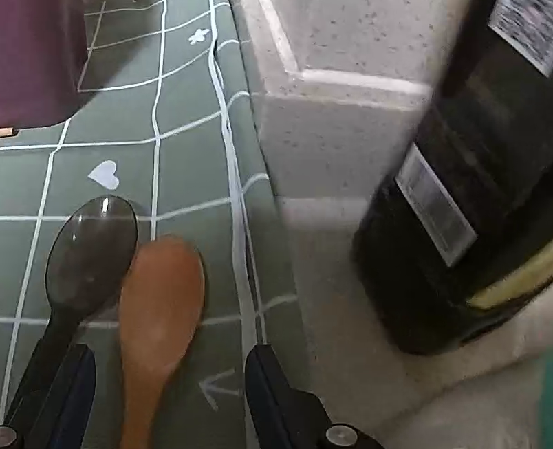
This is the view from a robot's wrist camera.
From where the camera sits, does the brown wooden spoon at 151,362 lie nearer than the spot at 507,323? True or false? True.
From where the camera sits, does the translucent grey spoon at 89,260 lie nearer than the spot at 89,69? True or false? True.
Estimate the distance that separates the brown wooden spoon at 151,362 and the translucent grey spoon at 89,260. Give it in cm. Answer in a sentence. The segment joining the brown wooden spoon at 151,362 and the translucent grey spoon at 89,260 has a length of 4.9cm.
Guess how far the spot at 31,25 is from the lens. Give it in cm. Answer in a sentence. Looking through the camera, the spot at 31,25 is about 14.7cm away.
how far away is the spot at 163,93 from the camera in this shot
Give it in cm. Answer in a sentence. The distance from the camera to the spot at 163,93 is 20.9cm.
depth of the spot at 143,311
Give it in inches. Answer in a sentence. From the lens, the spot at 143,311 is about 5.4in away.
